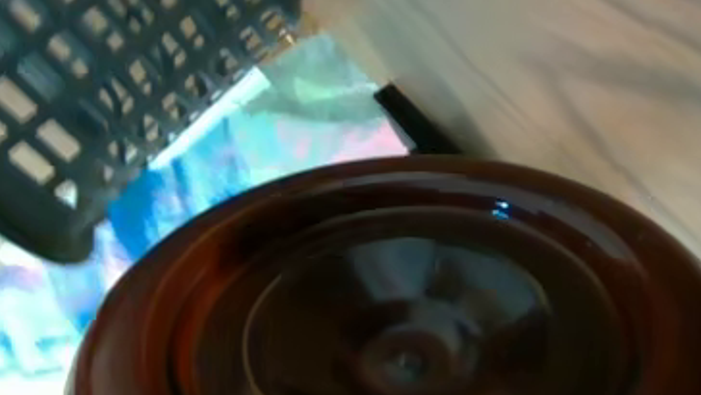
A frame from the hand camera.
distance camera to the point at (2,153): 41 cm
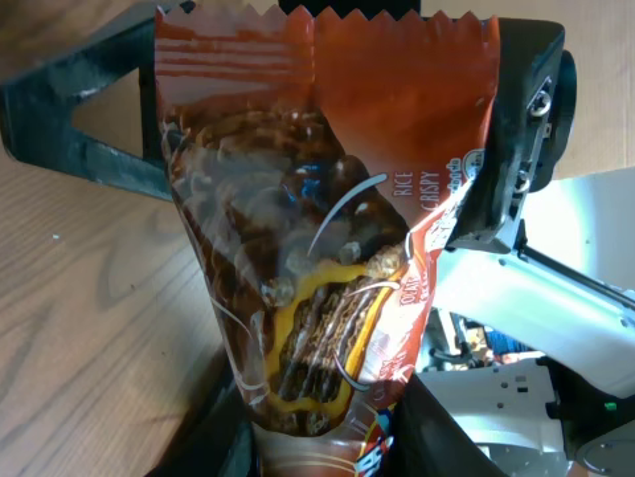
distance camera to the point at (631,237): 345 cm
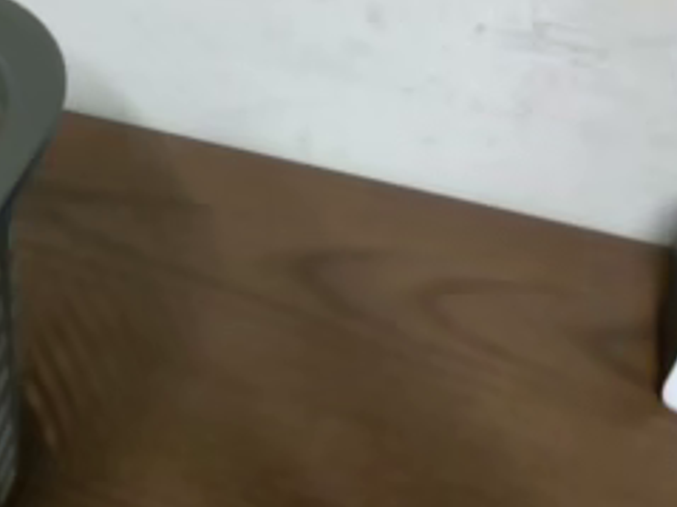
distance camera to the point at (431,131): 67 cm
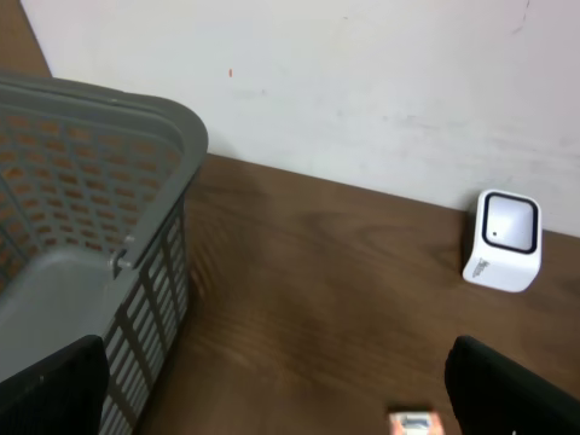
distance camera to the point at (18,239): 50 cm
